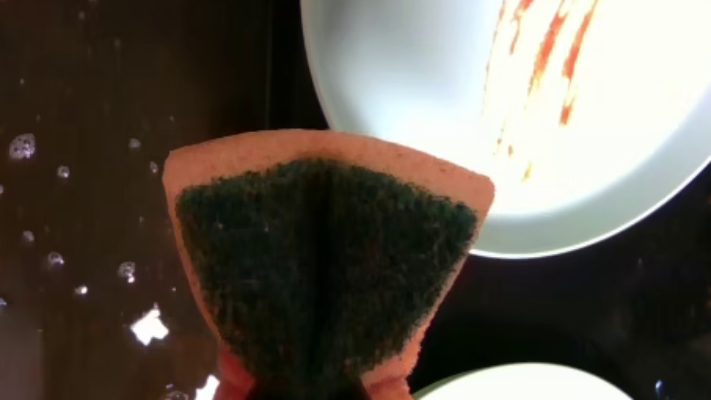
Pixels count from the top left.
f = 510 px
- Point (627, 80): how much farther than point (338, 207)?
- 113 millimetres.
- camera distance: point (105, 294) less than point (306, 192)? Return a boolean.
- False
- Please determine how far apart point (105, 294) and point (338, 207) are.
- 138 millimetres.
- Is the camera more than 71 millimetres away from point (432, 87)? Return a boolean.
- True
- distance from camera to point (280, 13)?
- 180 millimetres.
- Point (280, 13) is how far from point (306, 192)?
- 116 millimetres.
